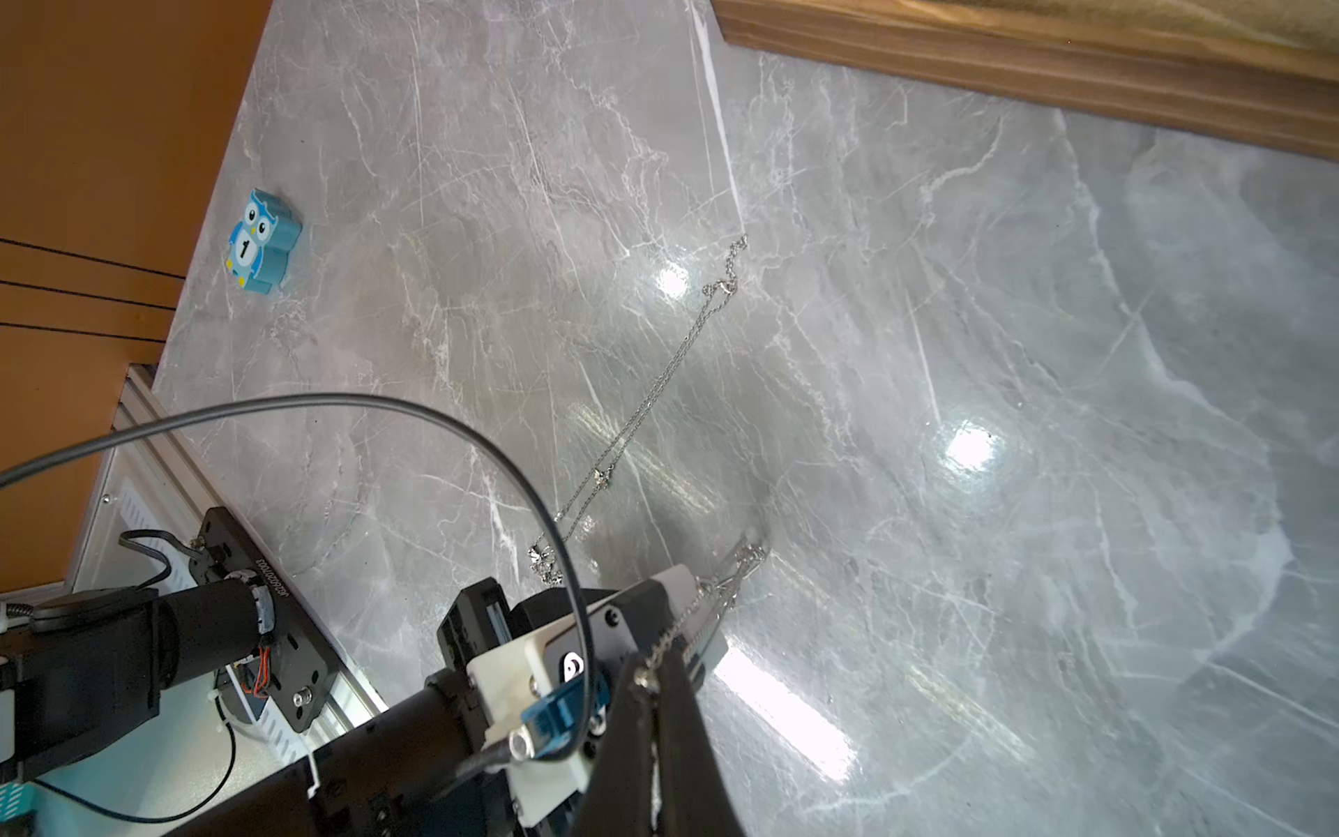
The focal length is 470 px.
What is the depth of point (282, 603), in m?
0.384
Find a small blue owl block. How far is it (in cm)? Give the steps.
Location: (267, 231)
Endpoints: (245, 288), (279, 198)
Size in pixels = √((279 - 245)² + (288 - 198)²) = 96 px
Physical size ≈ 7.6 cm
Distance = focal length × physical size / size in pixels = 470 × 7.6 / 96 = 37.2 cm
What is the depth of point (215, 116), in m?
0.449
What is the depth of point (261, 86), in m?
0.424
